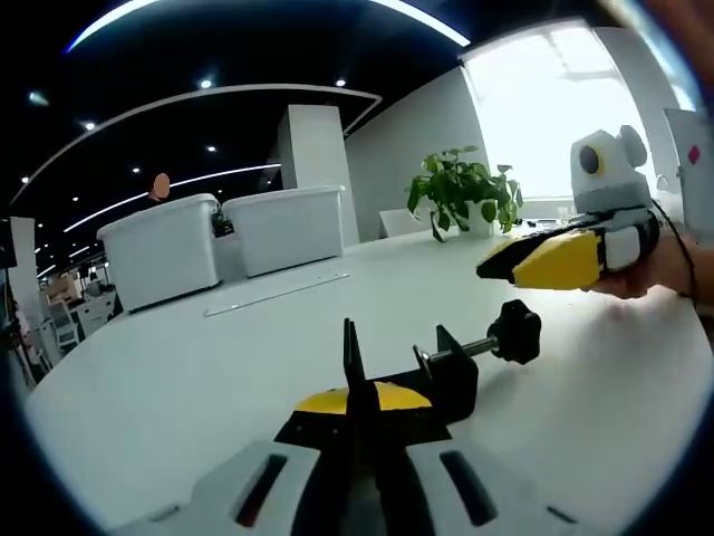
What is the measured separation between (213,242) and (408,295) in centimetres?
62.1

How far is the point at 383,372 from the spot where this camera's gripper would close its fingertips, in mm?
40

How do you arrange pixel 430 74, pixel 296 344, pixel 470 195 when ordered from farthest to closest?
pixel 430 74
pixel 470 195
pixel 296 344

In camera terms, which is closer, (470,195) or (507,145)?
(470,195)

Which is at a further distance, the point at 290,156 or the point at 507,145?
the point at 290,156

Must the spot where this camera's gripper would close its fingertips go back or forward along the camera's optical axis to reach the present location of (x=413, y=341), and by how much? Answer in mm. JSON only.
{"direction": "forward", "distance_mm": 68}

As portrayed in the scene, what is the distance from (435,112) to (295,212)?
2676 mm

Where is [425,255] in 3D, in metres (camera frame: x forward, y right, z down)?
(0.582, 0.154, -0.043)

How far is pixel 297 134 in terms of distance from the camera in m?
2.594

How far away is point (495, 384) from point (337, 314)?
20.3cm

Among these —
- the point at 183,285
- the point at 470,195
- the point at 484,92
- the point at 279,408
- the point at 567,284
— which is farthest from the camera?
the point at 484,92

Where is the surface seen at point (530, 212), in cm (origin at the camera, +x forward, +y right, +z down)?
(176.7, 155.9, -56.0)

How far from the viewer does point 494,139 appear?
186.1 centimetres

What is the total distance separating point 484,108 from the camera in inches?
71.09

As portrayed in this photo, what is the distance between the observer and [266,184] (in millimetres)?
4508

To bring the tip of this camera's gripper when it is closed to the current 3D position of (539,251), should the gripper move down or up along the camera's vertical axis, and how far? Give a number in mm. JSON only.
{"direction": "up", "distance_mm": 60}

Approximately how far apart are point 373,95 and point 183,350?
372.9 centimetres

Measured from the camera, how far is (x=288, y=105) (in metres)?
2.490

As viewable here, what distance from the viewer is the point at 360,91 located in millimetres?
2654

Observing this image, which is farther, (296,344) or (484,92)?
(484,92)

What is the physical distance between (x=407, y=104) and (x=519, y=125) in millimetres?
1675

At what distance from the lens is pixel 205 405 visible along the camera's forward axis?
12.4 cm

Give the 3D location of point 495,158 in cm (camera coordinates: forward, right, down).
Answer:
(193.9, 134.4, -116.9)

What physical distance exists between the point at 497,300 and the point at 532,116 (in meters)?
2.364

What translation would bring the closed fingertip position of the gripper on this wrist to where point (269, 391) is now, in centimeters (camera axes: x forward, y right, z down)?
(2.2, -6.6, 3.6)

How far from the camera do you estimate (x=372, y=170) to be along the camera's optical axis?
3.628 metres

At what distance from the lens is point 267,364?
0.183 metres
